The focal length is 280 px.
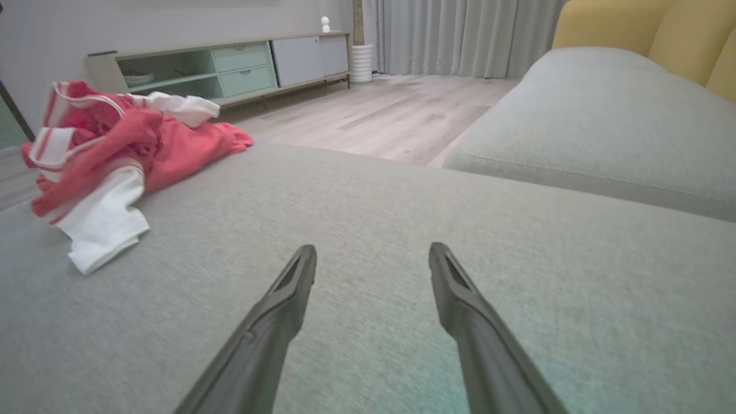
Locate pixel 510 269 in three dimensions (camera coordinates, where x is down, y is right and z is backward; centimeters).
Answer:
(2.3, 8.2, -16.3)

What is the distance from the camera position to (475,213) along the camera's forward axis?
21.8 centimetres

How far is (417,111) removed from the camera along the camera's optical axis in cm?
202.2

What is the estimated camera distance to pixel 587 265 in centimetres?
16.4

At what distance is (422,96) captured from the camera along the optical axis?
241.8cm

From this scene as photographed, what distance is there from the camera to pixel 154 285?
176 millimetres

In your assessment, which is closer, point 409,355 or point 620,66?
point 409,355

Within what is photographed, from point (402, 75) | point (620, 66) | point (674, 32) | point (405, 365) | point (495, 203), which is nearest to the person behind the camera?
point (405, 365)

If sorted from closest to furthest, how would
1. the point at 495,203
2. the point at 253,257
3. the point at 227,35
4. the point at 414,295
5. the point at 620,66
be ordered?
the point at 414,295
the point at 253,257
the point at 495,203
the point at 620,66
the point at 227,35

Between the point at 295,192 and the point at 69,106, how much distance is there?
0.259 metres

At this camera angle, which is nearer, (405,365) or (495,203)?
(405,365)

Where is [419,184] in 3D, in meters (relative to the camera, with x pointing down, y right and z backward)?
(-0.045, 0.049, -0.276)

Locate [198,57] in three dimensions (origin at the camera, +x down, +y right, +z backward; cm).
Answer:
(-108.5, -106.7, -173.1)

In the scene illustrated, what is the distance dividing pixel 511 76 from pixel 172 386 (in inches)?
147.21

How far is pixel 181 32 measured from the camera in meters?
1.820

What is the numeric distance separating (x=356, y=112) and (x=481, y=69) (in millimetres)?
1934

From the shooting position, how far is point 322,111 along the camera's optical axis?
217.6 centimetres

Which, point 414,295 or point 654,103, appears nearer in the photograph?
point 414,295

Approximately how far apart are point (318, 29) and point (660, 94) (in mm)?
2906

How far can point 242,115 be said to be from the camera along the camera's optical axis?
2175 mm

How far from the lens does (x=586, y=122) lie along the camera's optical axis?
1.508 feet

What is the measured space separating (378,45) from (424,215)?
4.069 m

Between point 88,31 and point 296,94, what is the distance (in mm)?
1616
